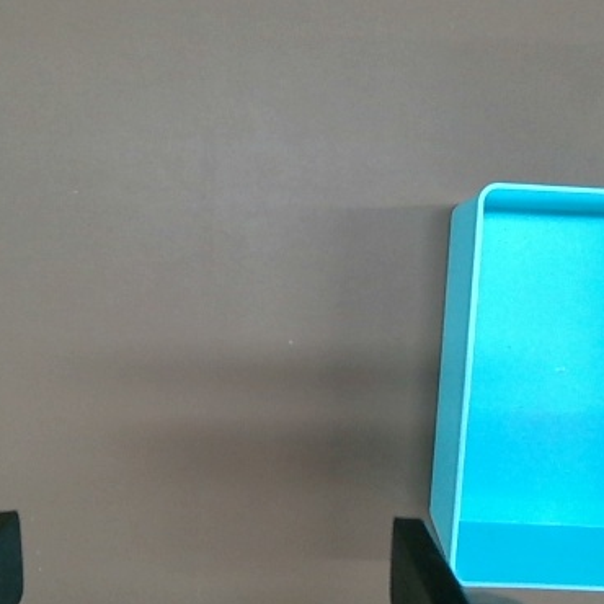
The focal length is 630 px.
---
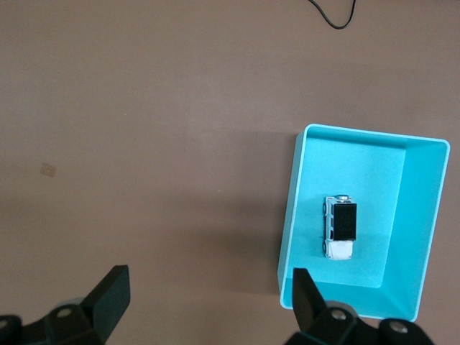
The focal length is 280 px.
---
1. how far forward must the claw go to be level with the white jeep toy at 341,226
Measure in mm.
342mm
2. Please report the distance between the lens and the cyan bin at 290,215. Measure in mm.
506mm
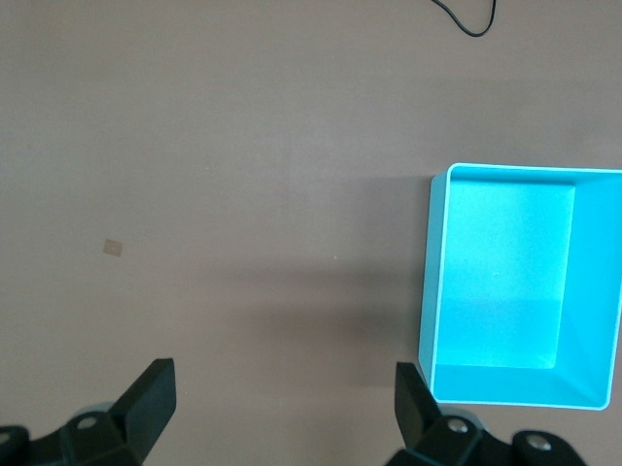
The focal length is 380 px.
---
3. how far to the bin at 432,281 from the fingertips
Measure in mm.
409mm
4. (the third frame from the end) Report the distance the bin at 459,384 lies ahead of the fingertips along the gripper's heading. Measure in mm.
340mm
